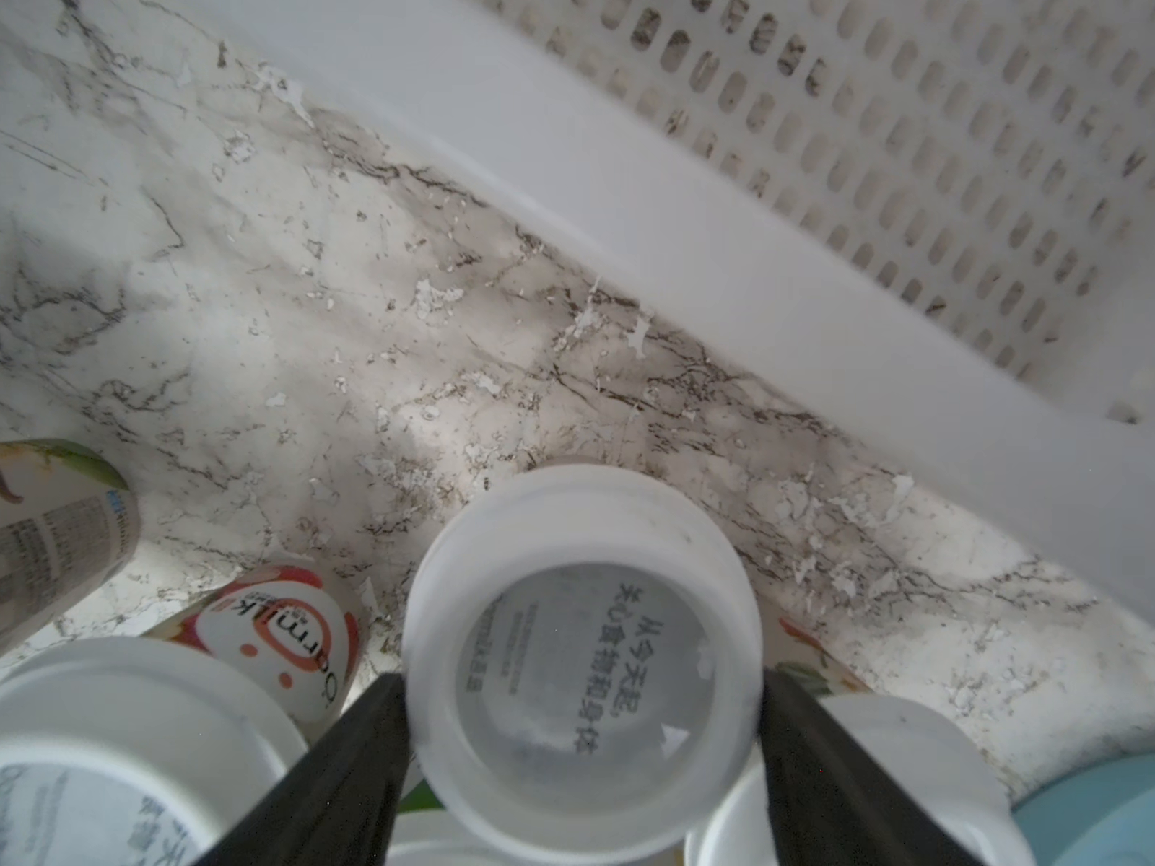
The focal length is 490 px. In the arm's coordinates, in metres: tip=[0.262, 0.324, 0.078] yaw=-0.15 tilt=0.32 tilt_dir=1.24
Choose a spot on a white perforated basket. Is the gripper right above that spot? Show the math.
White perforated basket: pixel (791, 164)
Going straight down, the gripper lands at: (573, 706)
Gap right in the image ≈ 0.067 m
Gap up in the image ≈ 0.115 m
Image right, in the arm's axes = (cos(yaw), sin(yaw)) = (cos(-0.15), sin(-0.15)) = (0.989, -0.149)
Image up, in the arm's axes = (-sin(yaw), cos(yaw)) = (0.149, 0.989)
Move = gap right × image right + gap up × image up = 0.067 × (0.989, -0.149) + 0.115 × (0.149, 0.989) = (0.083, 0.104) m
Goal = tip + move = (0.262, 0.324) + (0.083, 0.104) = (0.345, 0.428) m
Distance to move = √(0.083² + 0.104²) = 0.133 m
Lined up (within 0.02 m)? 0.133 ≥ 0.02, so no
